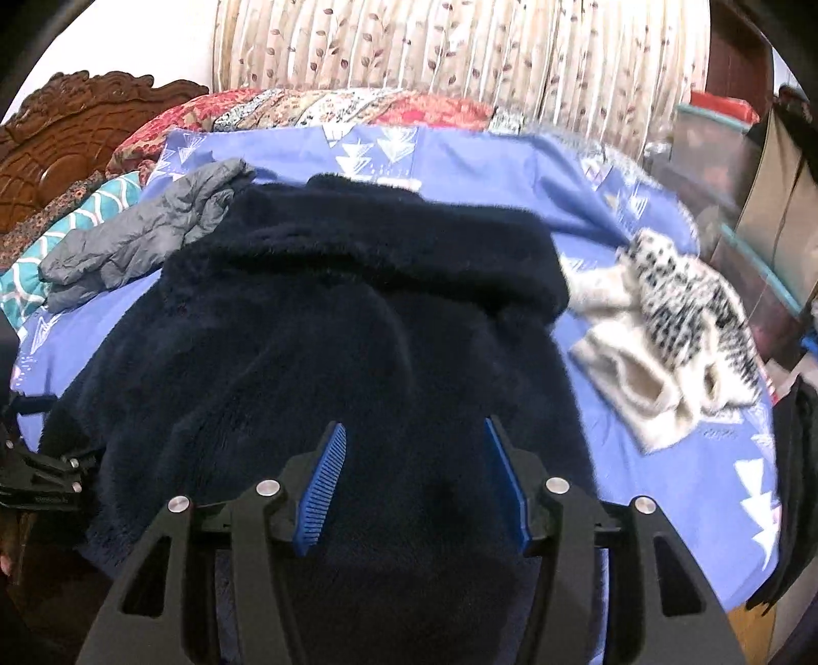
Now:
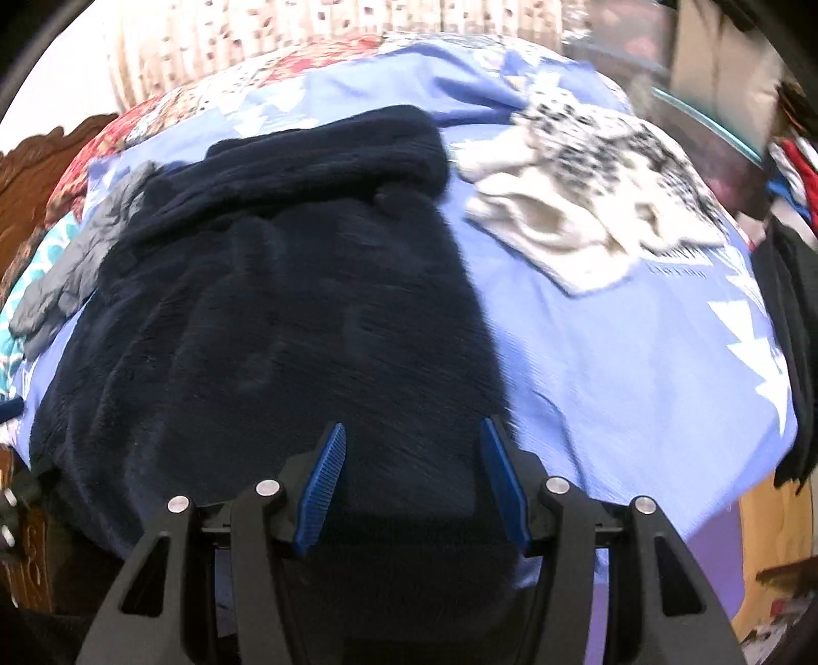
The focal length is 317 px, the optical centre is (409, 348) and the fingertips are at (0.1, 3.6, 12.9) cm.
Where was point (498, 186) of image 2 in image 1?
[609, 338]
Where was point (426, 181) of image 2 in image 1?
[547, 311]
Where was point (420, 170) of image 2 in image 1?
[545, 299]
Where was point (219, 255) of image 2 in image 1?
[327, 321]
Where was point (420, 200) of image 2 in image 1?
[542, 332]
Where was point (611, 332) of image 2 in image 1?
[666, 488]
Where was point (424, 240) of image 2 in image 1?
[549, 383]
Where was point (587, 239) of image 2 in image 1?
[667, 405]
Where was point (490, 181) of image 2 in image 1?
[602, 329]
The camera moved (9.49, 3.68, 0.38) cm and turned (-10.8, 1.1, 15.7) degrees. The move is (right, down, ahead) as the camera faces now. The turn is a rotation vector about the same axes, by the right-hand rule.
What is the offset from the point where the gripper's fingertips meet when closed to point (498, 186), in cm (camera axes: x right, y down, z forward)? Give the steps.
Match in image 1: (609, 338)
Lens distortion: too large to triangulate
Depth ≈ 25.9 cm
Right of the camera ≈ 8.3 cm
Down from the camera ≈ -15.0 cm
From the fingertips = (right, down, depth) - fingertips = (8.3, -15.0, 25.9) - (0.1, 3.6, 12.9) = (8.2, -18.6, 13.0) cm
Between the fingers? no
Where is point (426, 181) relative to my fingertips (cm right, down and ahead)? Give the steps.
Match in image 1: (547, 311)
Lens distortion: too large to triangulate
Depth ≈ 28.9 cm
Right of the camera ≈ 1.7 cm
Down from the camera ≈ -16.9 cm
From the fingertips = (right, down, depth) - fingertips = (1.7, -16.9, 28.9) - (0.1, 3.6, 12.9) = (1.6, -20.5, 16.0) cm
Between the fingers? no
